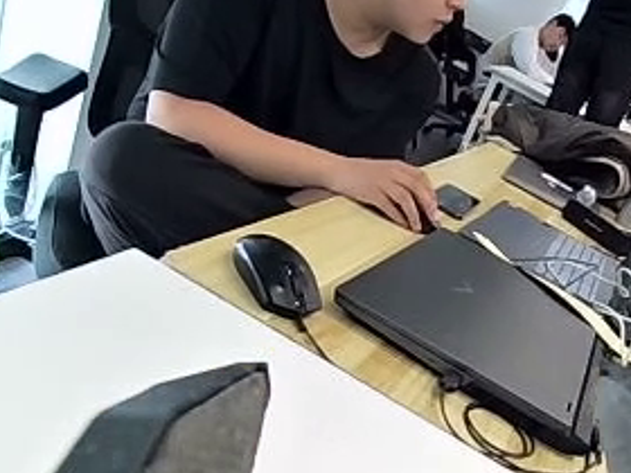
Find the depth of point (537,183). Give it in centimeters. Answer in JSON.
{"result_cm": 156.0}

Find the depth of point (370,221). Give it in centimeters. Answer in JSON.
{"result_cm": 88.7}

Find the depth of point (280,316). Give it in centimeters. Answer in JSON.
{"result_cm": 57.1}

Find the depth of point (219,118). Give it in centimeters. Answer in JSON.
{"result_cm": 97.9}

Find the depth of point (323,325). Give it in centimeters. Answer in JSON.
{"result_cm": 58.4}

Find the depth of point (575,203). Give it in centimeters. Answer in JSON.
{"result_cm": 140.0}

